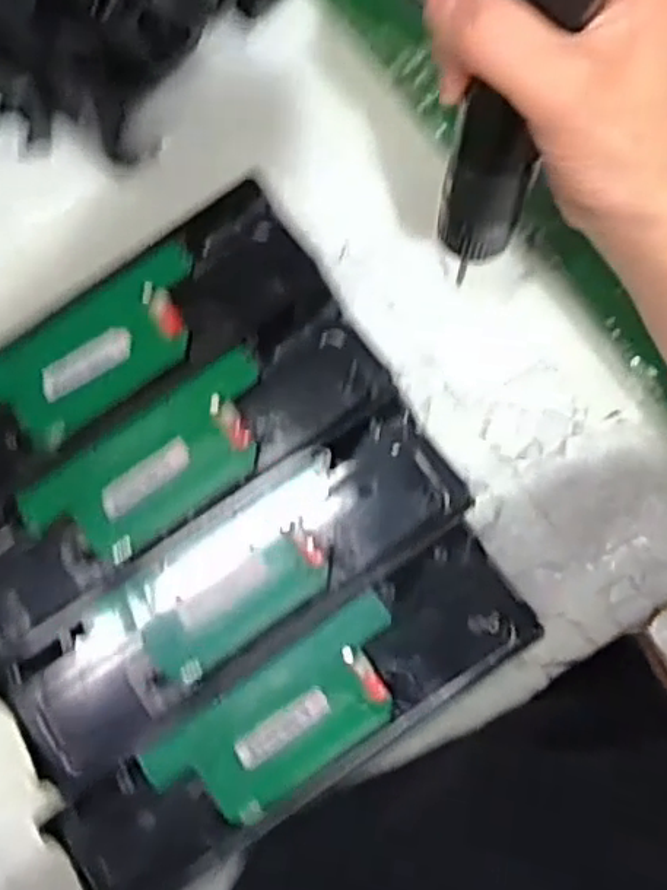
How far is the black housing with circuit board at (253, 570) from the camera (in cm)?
41.8
